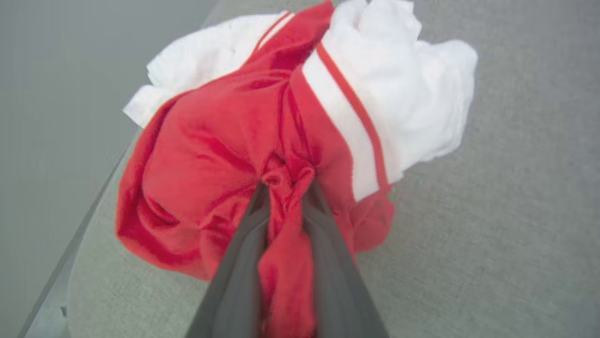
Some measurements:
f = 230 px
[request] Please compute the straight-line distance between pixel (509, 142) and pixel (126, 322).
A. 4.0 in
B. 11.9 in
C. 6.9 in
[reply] B.
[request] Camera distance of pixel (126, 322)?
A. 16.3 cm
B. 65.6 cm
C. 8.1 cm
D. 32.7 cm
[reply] A.
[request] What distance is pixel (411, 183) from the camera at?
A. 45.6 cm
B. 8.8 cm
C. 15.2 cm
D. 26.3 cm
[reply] C.
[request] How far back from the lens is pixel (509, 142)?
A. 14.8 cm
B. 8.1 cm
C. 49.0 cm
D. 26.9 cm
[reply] A.
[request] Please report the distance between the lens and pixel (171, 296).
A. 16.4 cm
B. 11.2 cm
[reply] A.
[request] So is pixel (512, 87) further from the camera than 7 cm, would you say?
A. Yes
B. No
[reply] A.
